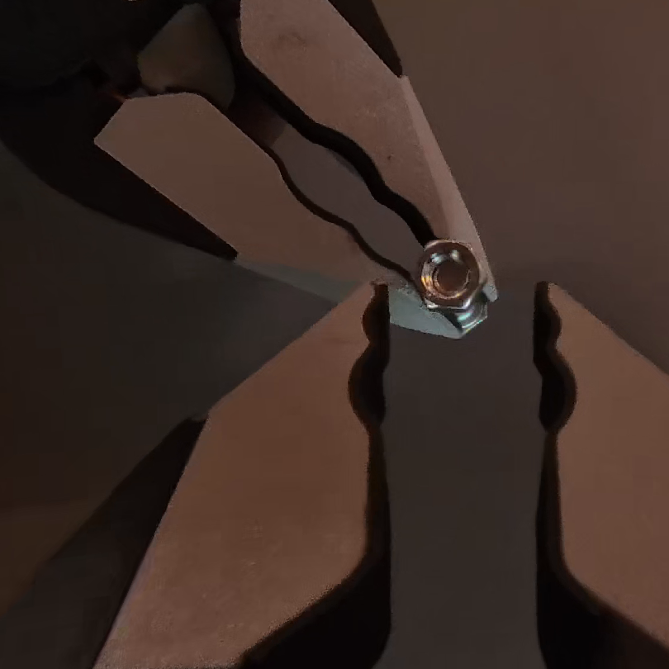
What's the depth to the nut near <448, 274>? (Unit: centimeters)
About 16 centimeters.
Is the point at <377, 74> nearer the camera than the point at <260, 388> is?
No
Checking: how far is the nut near <448, 274> from the point at <266, 309>? (Unit: centimeters)
Roughly 12 centimeters.
